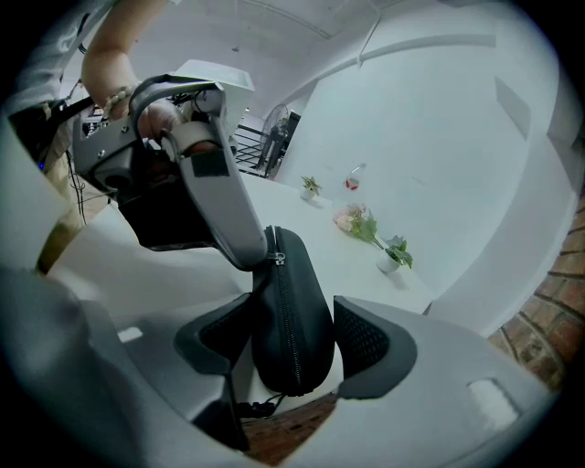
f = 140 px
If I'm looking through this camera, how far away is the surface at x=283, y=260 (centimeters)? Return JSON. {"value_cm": 11.8}
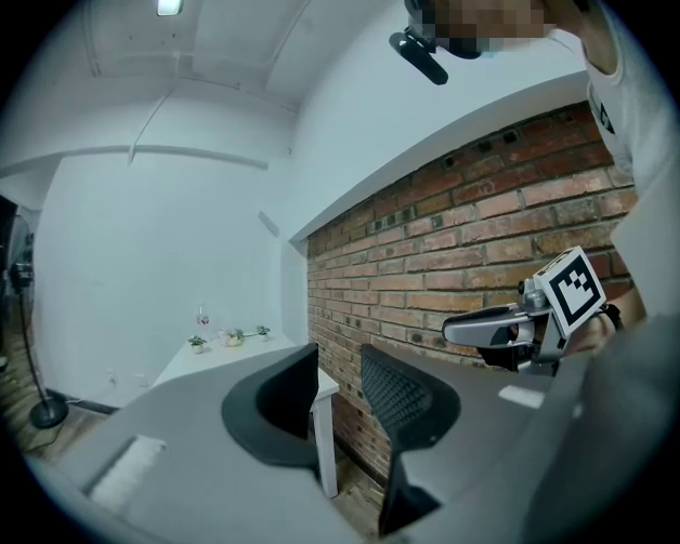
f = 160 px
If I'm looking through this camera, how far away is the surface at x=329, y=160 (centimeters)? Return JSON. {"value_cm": 68.8}
